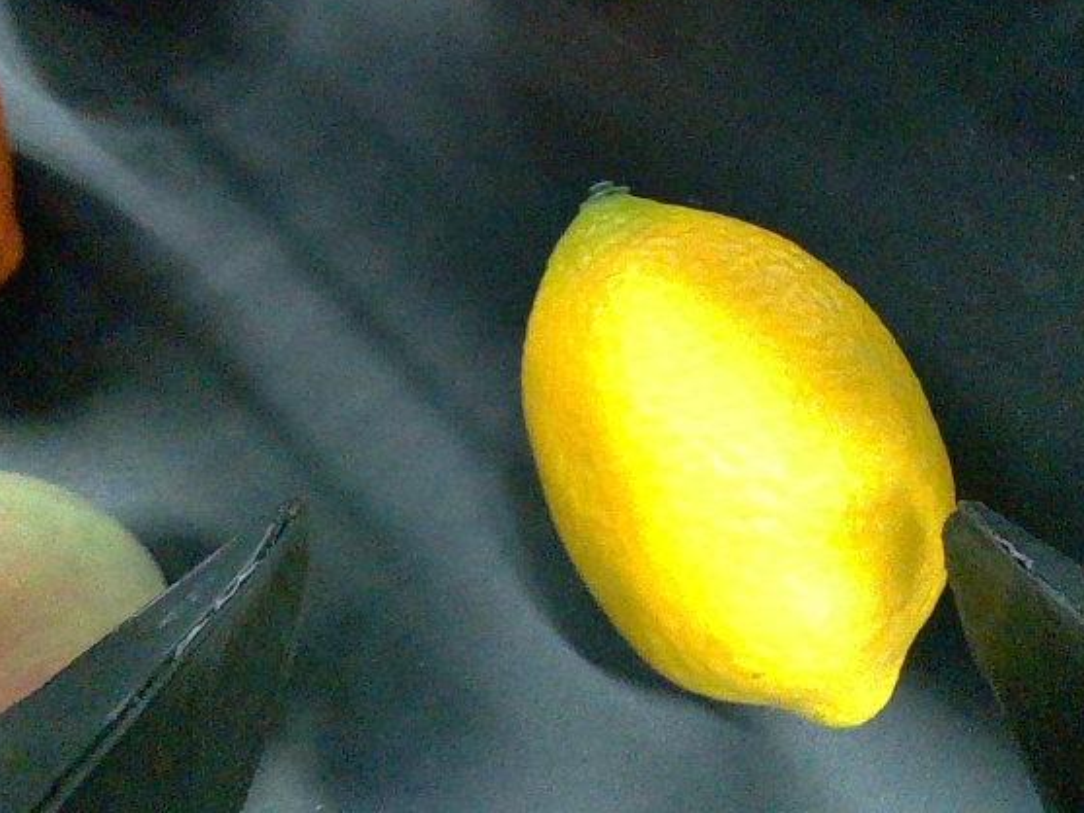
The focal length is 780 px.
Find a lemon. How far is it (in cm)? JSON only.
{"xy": [734, 452], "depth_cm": 10.5}
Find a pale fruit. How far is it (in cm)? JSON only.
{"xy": [14, 601], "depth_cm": 10.4}
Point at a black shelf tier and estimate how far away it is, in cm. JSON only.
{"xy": [327, 269], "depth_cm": 18.4}
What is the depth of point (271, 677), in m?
0.089
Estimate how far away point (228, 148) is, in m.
0.195
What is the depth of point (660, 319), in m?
0.113
